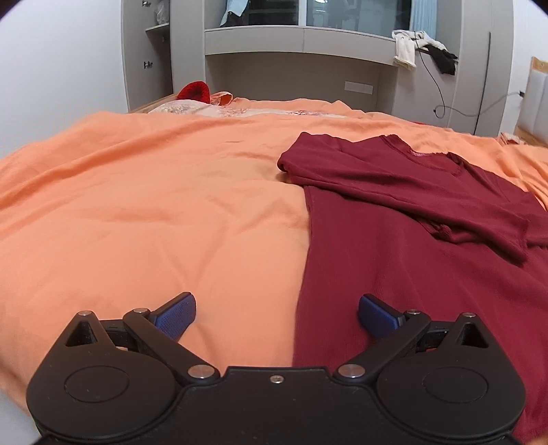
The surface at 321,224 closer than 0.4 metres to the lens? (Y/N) Y
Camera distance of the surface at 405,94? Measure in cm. Its depth is about 137.6 centimetres.
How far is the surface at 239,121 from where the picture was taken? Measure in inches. 19.3 inches, roughly.
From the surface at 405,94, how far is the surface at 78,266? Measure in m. I get 1.854 metres.
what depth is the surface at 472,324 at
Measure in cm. That's 7.7 centimetres.
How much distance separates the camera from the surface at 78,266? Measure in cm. It's roughly 14.3 centimetres from the lens.
